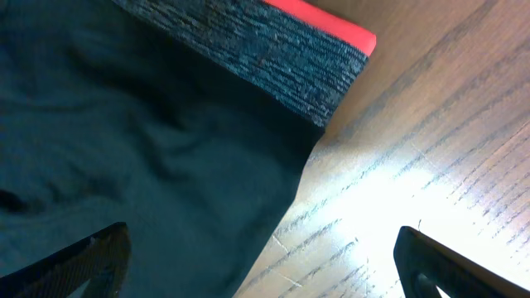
Suppose the black cloth @ (150,143) moved straight down the image without any sideways drift. Would it end up in the left half of the frame?
1: no
2: yes
2
Would pulling the black cloth @ (150,143) to the left bring it closer to the centre of the photo?
1: no
2: yes
1
